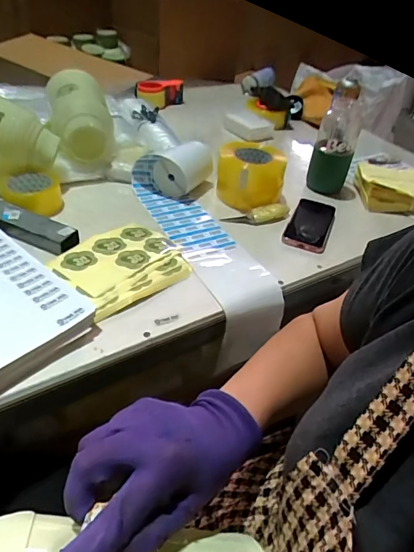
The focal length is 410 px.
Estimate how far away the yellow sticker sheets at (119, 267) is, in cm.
65.8
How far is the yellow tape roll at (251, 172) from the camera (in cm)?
84.4
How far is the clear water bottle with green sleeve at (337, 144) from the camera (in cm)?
87.1
